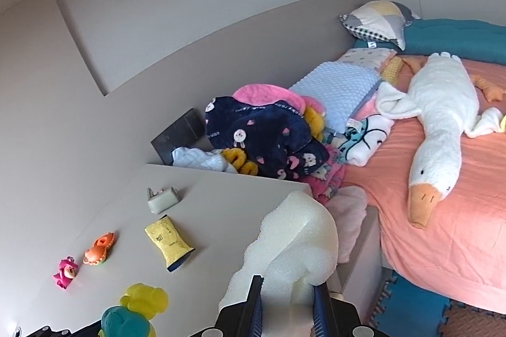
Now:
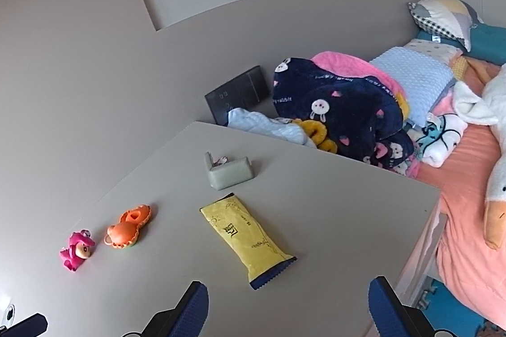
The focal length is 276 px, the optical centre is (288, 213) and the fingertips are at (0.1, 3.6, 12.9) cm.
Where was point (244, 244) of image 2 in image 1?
[166, 245]
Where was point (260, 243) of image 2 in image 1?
[174, 242]
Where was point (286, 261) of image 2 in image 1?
[190, 252]
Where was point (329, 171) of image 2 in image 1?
[228, 187]
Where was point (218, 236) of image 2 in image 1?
[155, 245]
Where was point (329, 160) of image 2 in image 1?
[230, 179]
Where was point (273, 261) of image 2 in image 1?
[180, 252]
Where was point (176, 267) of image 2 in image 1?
[130, 271]
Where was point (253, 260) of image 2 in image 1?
[169, 254]
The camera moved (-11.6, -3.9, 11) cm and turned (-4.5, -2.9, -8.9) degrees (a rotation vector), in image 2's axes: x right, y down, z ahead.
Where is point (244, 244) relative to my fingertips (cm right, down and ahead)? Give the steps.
Same point in image 1: (166, 245)
Lens distortion: too large to triangulate
Depth ~ 25.9 cm
Right of the camera = (x - centre x) * depth / focal length = (244 - 288) * 25.9 / 276 = -4.1 cm
Down from the camera = (y - centre y) * depth / focal length = (244 - 213) * 25.9 / 276 = 2.9 cm
From the fingertips = (right, down, depth) - fingertips = (-4.1, 2.9, 25.9) - (0.1, 3.6, 12.9) = (-4.2, -0.7, 13.0) cm
Would the fingertips close on that exact spot? no
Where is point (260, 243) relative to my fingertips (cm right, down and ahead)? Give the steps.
Same point in image 1: (174, 242)
Lens distortion: too large to triangulate
Depth ~ 25.6 cm
Right of the camera = (x - centre x) * depth / focal length = (260 - 288) * 25.6 / 276 = -2.6 cm
Down from the camera = (y - centre y) * depth / focal length = (243 - 213) * 25.6 / 276 = 2.8 cm
From the fingertips = (right, down, depth) - fingertips = (-2.6, 2.8, 25.6) - (0.1, 3.6, 12.9) = (-2.7, -0.8, 12.7) cm
Would the fingertips close on that exact spot? no
